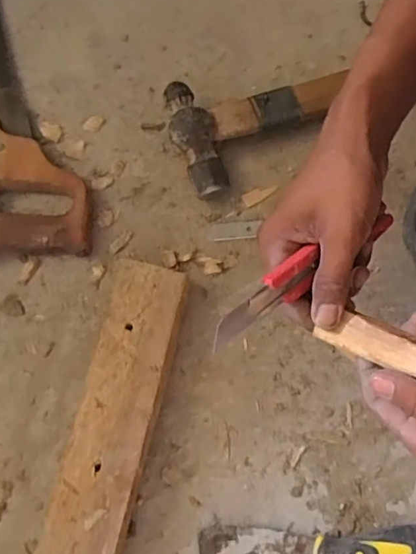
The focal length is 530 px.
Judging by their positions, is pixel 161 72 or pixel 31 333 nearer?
pixel 31 333

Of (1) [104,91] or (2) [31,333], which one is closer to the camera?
(2) [31,333]

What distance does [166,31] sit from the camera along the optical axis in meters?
0.562

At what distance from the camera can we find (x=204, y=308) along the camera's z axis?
1.583ft

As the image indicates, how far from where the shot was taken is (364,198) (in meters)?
0.308

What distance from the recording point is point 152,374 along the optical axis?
436mm

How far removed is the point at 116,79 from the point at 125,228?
160 millimetres

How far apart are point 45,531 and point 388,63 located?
1.349 ft

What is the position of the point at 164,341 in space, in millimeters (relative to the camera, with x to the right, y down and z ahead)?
(-32, 53, 443)

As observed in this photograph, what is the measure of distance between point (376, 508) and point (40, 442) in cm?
28.9

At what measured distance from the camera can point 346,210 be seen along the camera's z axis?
0.308 meters

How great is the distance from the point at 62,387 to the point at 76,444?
2.58 inches

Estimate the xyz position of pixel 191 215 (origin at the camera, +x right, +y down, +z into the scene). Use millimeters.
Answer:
(-12, -60, 512)

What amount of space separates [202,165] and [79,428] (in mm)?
247

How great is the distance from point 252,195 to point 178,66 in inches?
6.41

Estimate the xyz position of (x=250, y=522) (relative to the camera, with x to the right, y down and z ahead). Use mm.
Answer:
(39, 202, 433)

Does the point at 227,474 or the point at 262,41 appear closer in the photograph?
the point at 227,474

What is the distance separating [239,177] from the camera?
0.514 meters

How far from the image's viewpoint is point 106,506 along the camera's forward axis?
41.3 cm

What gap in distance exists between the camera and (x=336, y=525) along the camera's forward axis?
427mm

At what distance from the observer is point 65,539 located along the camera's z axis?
41.0 cm
